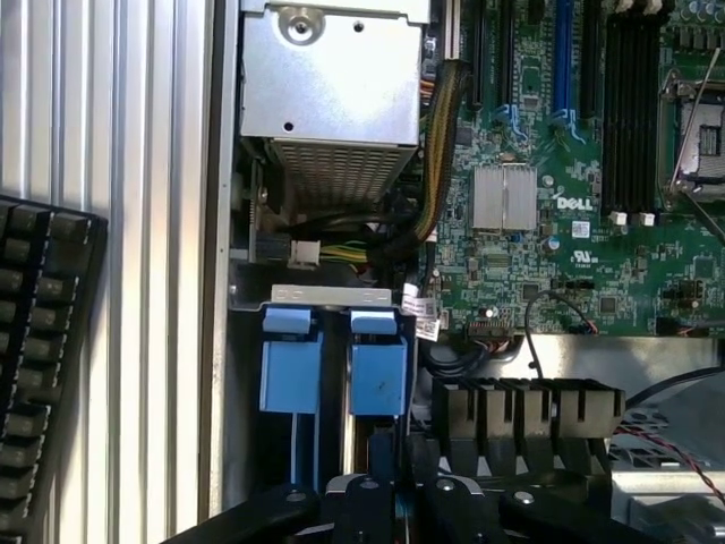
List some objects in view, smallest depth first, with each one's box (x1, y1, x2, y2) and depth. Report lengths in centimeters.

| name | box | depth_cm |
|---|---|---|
| silver heat sink | [240, 0, 429, 212] | 15.4 |
| black keyboard | [0, 196, 106, 544] | 27.7 |
| silver heat sink | [469, 164, 538, 231] | 29.7 |
| green motherboard | [434, 1, 725, 337] | 31.6 |

